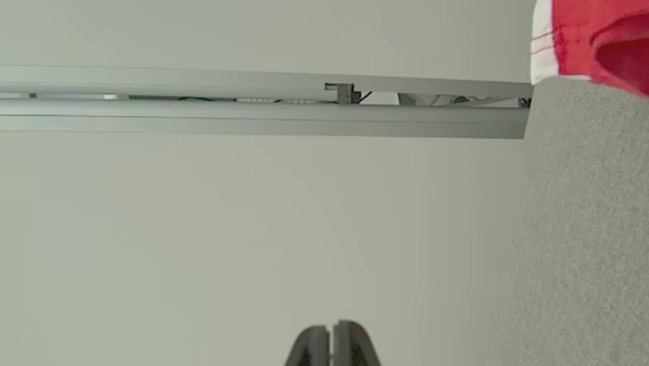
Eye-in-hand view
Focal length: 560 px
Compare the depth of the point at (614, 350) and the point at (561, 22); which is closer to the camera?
point at (561, 22)
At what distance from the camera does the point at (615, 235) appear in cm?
25
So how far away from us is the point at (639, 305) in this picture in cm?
23
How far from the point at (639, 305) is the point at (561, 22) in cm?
12
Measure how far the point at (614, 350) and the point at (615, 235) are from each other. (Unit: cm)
5
